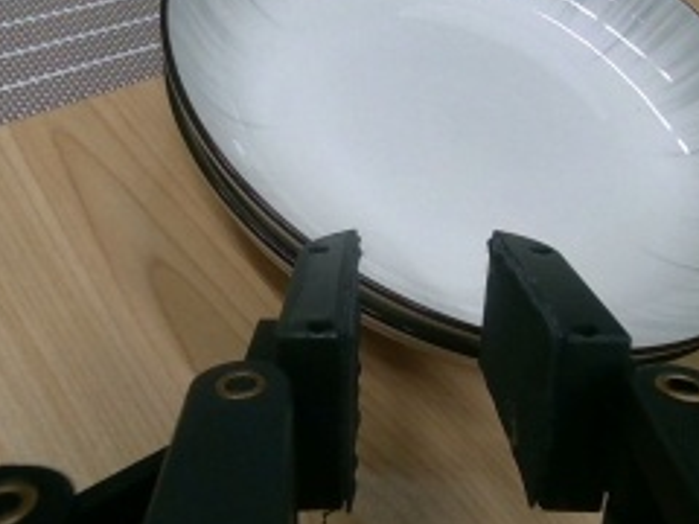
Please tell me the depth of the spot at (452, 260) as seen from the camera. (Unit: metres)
It's 0.168 metres away.
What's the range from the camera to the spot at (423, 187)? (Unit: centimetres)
It's about 18.2 centimetres away.
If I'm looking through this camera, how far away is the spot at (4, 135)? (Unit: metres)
0.169 metres or so.
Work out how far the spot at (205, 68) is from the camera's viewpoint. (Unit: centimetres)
I'd estimate 15.9 centimetres.
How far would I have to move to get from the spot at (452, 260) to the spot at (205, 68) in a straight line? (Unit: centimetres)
Approximately 8.0 centimetres.
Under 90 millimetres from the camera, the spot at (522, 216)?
No
